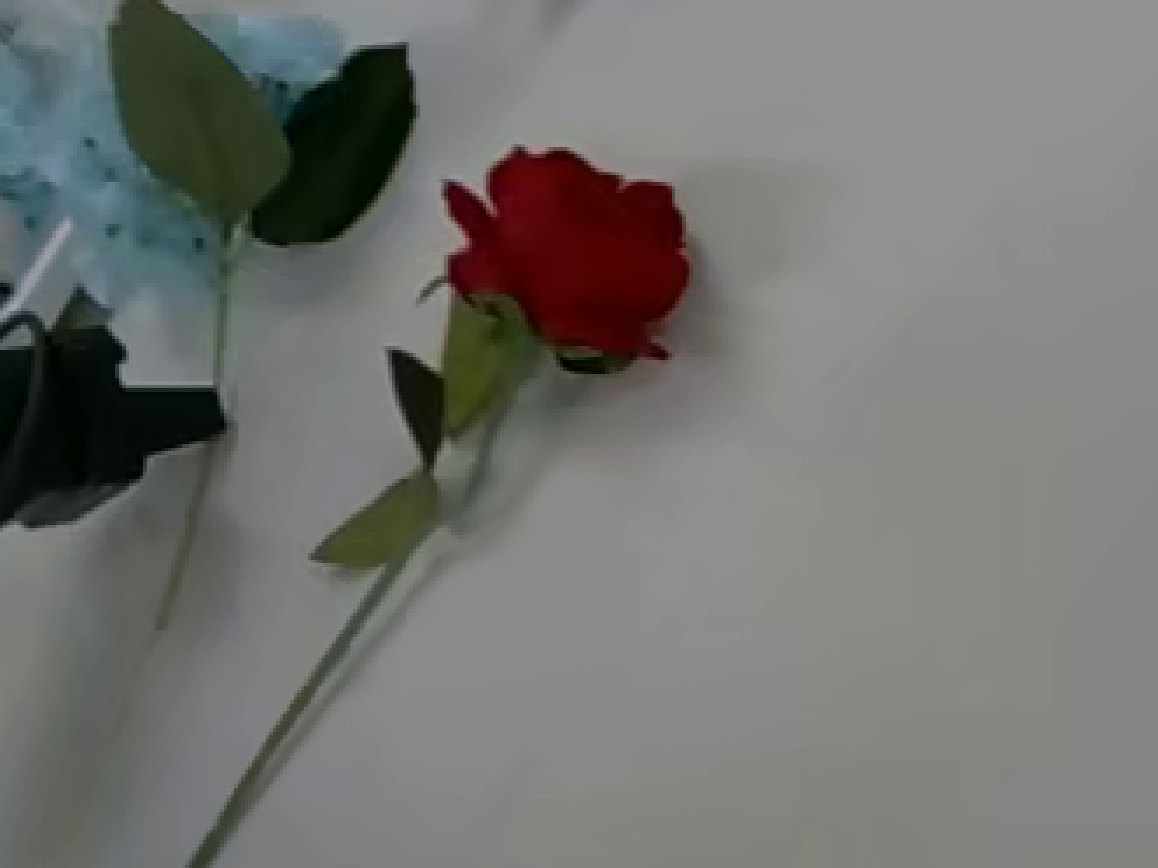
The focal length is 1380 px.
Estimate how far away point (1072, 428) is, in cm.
38.7
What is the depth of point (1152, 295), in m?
0.39
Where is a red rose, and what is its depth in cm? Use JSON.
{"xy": [572, 253], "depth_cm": 44.9}
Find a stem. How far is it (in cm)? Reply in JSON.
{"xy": [341, 649], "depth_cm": 52.6}
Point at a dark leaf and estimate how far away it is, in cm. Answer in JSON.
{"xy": [344, 145], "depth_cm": 64.9}
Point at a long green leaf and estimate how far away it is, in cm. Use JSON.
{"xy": [176, 96], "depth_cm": 60.5}
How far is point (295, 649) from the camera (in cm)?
54.4
